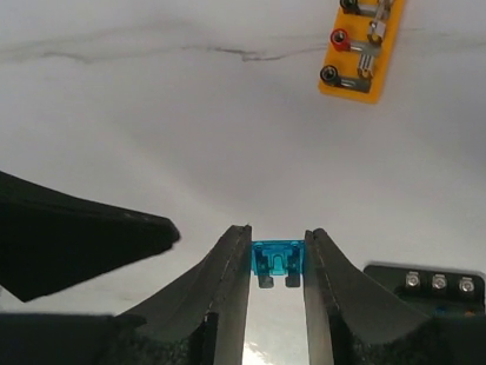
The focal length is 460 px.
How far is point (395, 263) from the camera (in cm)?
28.3
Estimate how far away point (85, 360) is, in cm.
3.7
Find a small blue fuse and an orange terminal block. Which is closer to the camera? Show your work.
Small blue fuse: pixel (278, 258), depth ~ 14.5 cm
Orange terminal block: pixel (365, 38), depth ~ 29.2 cm
Depths: 14.5 < 29.2
Closer to the camera: small blue fuse
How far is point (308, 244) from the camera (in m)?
0.131
